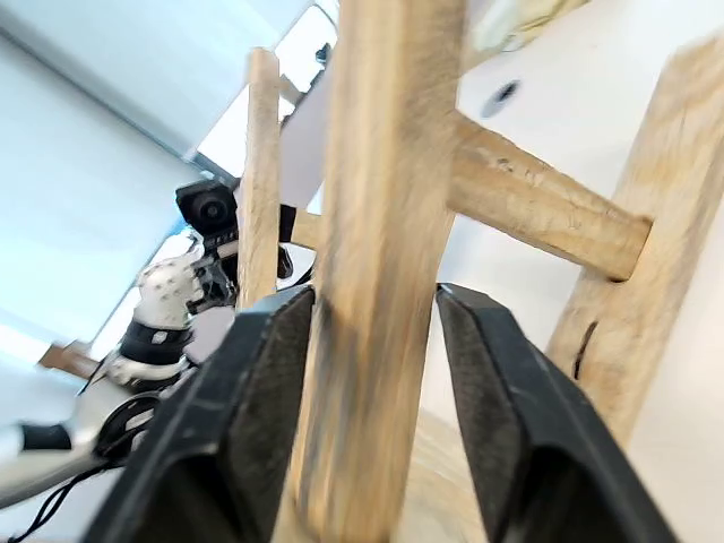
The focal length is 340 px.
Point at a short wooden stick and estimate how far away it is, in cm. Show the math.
Pixel: (506, 189)
Edge pixels: (520, 240), (557, 171)
Apparent span = sqrt((557 - 520)**2 + (240 - 171)**2) = 78 px
Actual span ~ 2.9 cm
Distance from the camera = focal length * actual span / apparent span = 340 * 2.9 / 78 = 12.6 cm
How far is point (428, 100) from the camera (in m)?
0.09
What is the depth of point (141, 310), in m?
0.37
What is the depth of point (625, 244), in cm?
15.0
